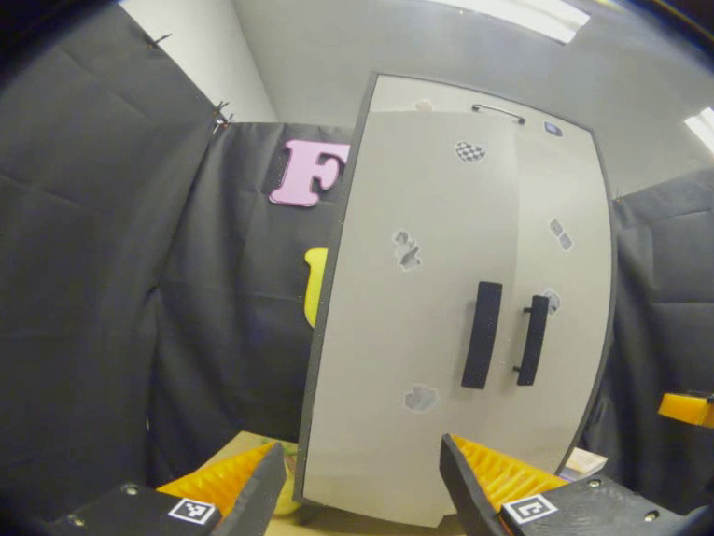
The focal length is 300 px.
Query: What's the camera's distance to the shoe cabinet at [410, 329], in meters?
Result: Roughly 0.433 m.
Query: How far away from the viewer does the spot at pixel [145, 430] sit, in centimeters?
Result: 73.2 cm, roughly.
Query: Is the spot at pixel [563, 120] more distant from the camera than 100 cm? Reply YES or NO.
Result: NO
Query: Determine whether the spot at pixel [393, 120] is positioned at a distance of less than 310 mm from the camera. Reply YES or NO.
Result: NO
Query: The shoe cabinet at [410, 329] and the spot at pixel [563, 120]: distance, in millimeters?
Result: Close to 656 mm.
